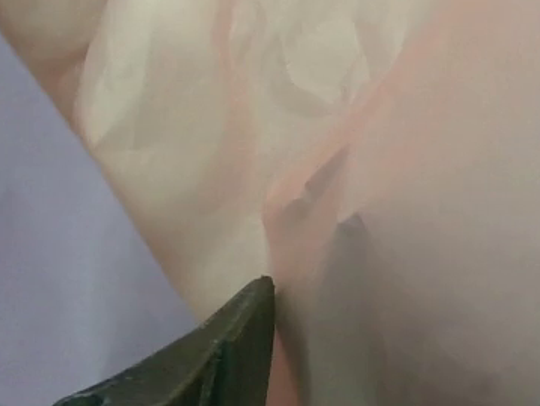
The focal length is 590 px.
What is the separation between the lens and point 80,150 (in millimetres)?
219

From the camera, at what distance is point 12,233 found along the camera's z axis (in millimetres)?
207

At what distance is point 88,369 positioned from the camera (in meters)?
0.226

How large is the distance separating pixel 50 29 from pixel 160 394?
0.160 meters

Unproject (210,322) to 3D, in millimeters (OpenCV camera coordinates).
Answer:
(-11, 23, 115)

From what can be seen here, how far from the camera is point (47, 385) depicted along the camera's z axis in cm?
21.7

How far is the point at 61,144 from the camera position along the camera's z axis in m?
0.215

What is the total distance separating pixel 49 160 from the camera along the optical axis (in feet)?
0.698

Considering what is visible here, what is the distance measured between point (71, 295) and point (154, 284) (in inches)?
1.27

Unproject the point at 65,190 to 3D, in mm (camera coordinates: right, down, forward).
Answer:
(-70, -4, 217)

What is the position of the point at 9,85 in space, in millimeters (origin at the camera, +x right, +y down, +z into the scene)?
(-83, -38, 203)

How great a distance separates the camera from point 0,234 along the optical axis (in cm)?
20.5

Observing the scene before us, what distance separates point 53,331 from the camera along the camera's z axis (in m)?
0.217

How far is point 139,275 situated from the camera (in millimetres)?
237
